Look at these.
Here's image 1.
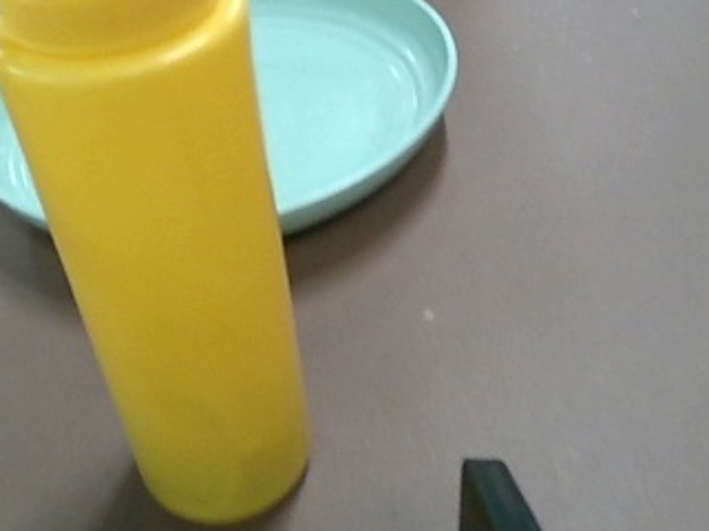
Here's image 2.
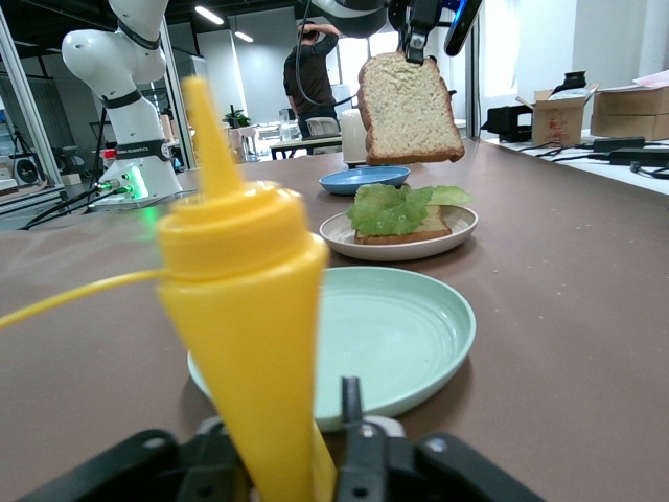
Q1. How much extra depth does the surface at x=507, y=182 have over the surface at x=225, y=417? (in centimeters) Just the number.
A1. 68.9

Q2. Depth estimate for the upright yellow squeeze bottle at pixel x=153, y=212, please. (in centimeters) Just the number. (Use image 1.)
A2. 14.6

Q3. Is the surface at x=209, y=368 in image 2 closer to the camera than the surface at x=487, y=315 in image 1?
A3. Yes.

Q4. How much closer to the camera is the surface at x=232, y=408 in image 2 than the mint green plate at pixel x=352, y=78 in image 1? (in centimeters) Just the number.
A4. 26.7

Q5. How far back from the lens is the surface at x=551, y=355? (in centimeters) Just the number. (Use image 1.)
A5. 25.4

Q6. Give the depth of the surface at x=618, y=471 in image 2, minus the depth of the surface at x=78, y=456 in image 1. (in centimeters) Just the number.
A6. -5.9

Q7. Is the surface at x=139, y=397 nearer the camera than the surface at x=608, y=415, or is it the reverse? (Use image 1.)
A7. surface at x=139, y=397

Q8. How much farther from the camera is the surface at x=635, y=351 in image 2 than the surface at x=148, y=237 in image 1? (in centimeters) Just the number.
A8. 10.7

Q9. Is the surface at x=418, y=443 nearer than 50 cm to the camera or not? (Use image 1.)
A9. Yes.

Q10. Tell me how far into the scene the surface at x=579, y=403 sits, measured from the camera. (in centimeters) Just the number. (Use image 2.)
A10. 22.1

